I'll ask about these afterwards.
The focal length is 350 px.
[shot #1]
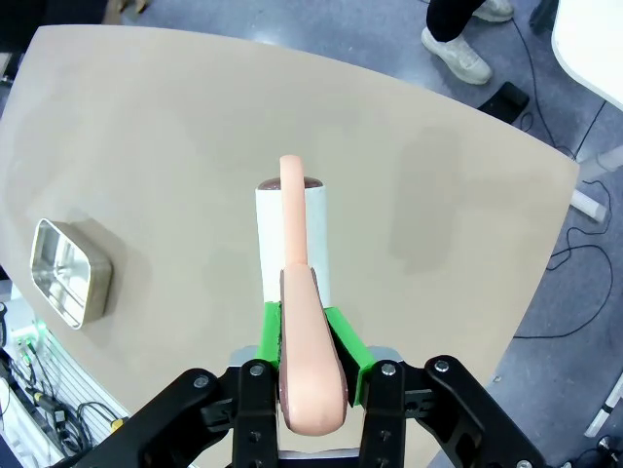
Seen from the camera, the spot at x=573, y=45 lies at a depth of 0.301 m.
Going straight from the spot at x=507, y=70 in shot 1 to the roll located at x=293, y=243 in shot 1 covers 1.324 m.
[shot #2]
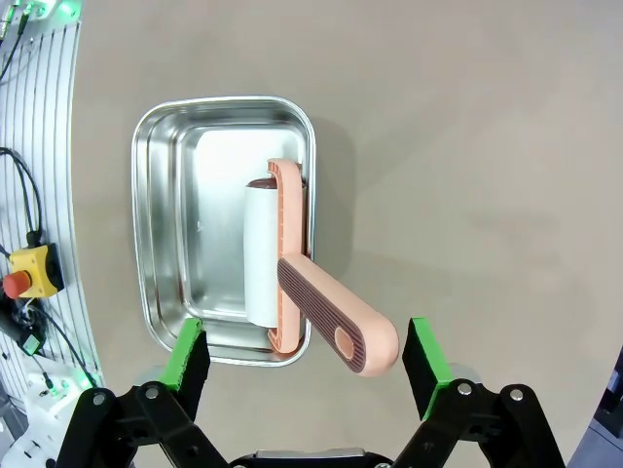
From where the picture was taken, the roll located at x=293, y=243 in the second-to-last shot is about 0.173 m away.
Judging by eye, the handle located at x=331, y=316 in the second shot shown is 0.153 m from the camera.
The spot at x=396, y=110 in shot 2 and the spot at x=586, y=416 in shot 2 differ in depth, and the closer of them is the spot at x=396, y=110 in shot 2.
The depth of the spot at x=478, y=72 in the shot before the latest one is 1.043 m.
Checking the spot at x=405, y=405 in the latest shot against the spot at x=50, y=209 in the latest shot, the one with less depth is the spot at x=405, y=405 in the latest shot.
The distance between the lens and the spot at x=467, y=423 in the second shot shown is 0.082 m.
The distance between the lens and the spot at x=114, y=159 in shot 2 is 0.279 m.
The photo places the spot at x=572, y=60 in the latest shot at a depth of 0.223 m.
